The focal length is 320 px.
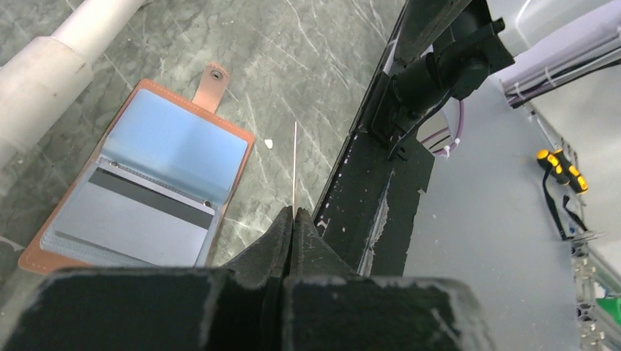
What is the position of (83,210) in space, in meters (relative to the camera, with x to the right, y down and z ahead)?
(-0.144, 0.021, 0.200)

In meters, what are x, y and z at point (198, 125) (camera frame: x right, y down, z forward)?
(-0.094, -0.044, 0.266)

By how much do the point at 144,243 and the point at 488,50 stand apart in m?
0.36

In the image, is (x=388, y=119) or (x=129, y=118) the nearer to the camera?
(x=129, y=118)

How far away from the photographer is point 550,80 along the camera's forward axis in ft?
1.95

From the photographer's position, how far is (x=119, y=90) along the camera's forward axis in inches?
9.89

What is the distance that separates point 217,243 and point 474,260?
0.34m

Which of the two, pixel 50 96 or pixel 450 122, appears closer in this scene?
pixel 50 96

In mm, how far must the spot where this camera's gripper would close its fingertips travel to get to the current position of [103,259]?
138

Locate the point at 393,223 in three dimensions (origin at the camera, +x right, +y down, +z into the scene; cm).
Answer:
(9.5, 5.2, 35.8)

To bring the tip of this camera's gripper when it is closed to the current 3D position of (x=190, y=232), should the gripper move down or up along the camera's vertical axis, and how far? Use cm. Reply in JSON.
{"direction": "down", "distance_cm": 2.3}

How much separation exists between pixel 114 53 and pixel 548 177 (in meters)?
0.73

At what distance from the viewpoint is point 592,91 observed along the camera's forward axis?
763 mm

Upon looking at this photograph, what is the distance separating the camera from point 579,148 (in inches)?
32.34

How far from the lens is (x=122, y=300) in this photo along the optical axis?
32mm

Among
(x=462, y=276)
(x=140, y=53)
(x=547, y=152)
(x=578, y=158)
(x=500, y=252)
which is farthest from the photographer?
(x=578, y=158)

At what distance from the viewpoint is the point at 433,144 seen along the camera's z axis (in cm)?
45.1

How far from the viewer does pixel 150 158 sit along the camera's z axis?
0.24 meters

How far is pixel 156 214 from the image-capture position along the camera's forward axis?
8.77 inches

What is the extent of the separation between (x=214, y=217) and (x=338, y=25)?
1.055 feet

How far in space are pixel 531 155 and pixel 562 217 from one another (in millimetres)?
131

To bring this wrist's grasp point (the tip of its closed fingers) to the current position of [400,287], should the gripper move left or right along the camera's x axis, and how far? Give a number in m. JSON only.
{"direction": "right", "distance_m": 0.016}

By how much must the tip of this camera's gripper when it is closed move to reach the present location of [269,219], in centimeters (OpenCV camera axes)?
(-3.0, 2.0, 13.6)

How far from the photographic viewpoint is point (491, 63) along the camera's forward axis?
33.4 centimetres

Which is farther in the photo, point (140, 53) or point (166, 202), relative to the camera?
point (140, 53)

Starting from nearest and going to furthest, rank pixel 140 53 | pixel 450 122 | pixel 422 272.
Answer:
pixel 140 53, pixel 422 272, pixel 450 122

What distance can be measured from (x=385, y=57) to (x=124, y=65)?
1.132 feet
